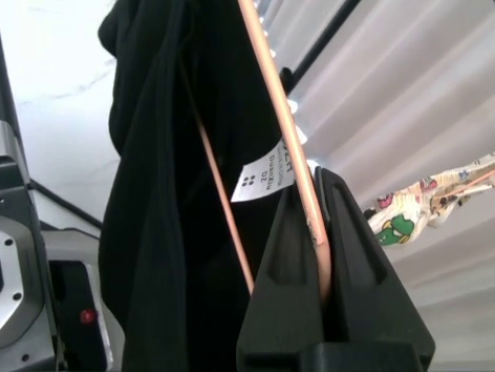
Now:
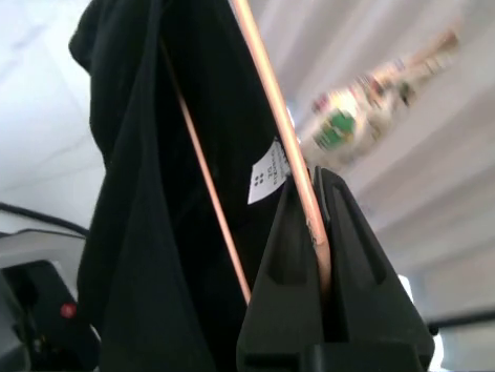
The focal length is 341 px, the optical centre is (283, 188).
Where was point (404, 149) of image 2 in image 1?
[444, 240]
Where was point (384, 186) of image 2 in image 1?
[416, 271]
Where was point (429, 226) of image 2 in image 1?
[455, 326]
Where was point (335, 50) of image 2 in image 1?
[395, 129]
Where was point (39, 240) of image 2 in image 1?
[79, 240]
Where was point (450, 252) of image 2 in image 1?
[473, 361]
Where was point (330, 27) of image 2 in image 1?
[396, 107]
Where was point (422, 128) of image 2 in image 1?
[467, 224]
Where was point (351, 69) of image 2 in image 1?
[408, 150]
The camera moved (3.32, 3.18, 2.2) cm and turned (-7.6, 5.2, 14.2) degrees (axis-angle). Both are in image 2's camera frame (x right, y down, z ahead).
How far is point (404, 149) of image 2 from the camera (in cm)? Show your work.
In image 1: (444, 240)
Lens distortion: small
With the camera's turn undone = (444, 240) rotated by (7.6, -5.2, -14.2) degrees = (409, 158)
Disparity in y = 158 - 149 = 9 px, too small to triangulate
Estimated depth: about 131.2 cm
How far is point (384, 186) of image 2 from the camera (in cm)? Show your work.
In image 1: (416, 271)
Lens distortion: small
With the camera's turn undone = (416, 271) rotated by (7.6, -5.2, -14.2) degrees = (390, 193)
Disparity in y = 193 - 186 = 7 px, too small to triangulate
Estimated depth: about 145.9 cm
